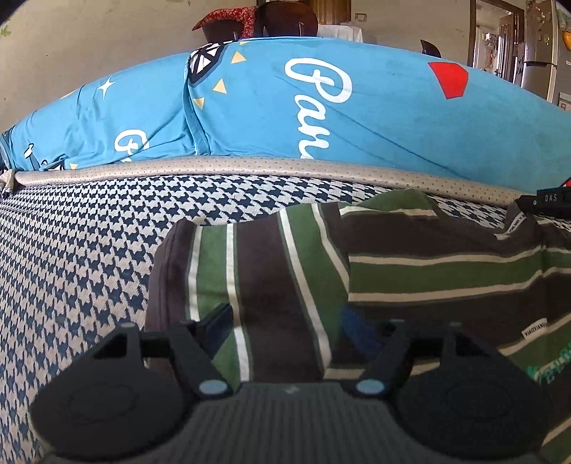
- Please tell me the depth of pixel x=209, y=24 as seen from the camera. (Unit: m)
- 1.090 m
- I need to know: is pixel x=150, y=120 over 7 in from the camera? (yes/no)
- yes
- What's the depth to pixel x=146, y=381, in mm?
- 56 mm
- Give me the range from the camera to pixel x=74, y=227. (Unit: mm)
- 253 mm
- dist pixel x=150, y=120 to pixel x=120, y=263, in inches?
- 9.5 in
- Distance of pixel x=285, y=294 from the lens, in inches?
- 6.9 in
